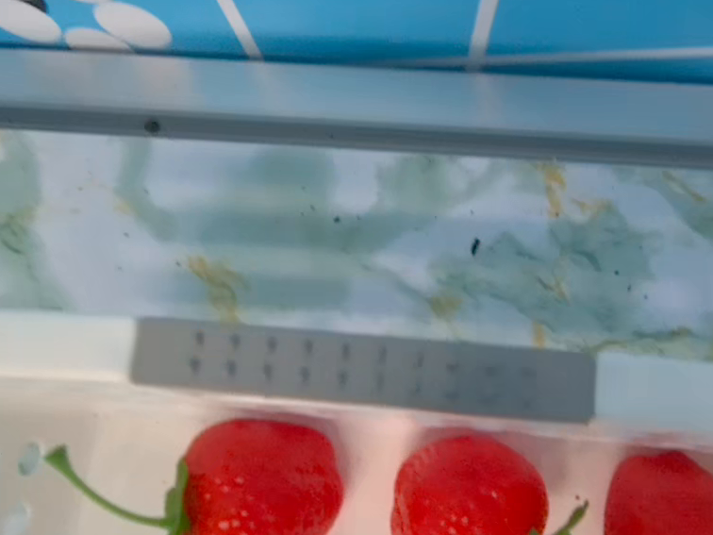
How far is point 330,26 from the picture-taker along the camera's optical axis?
221 millimetres

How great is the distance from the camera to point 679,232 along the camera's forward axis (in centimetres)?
18.1

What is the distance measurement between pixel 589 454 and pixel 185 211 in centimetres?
14.0

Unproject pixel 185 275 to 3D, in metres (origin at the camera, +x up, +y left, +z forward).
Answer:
(-0.002, 0.050, 0.204)

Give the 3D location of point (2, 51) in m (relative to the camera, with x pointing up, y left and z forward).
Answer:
(0.072, 0.123, 0.245)

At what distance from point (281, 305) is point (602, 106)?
120mm

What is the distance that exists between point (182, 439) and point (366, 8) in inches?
5.46

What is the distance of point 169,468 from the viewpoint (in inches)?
7.54

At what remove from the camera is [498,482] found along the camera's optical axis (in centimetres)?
15.1

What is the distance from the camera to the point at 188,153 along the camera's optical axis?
0.213 m

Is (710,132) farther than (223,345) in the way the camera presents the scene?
Yes

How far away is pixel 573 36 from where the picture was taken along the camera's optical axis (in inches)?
8.09

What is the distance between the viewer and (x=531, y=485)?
153 mm

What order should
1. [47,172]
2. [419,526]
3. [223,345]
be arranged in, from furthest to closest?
1. [47,172]
2. [419,526]
3. [223,345]

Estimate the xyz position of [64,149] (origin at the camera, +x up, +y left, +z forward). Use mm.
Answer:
(36, 92, 220)

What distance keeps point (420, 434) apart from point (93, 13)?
0.178 m

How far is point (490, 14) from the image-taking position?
0.665 ft

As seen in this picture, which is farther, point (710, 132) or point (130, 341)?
point (710, 132)

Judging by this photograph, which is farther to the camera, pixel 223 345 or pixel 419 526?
pixel 419 526

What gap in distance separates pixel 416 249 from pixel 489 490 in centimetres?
7.2

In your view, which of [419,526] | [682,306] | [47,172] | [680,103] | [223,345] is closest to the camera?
[223,345]

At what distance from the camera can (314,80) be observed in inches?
8.72

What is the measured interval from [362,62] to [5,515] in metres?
0.167
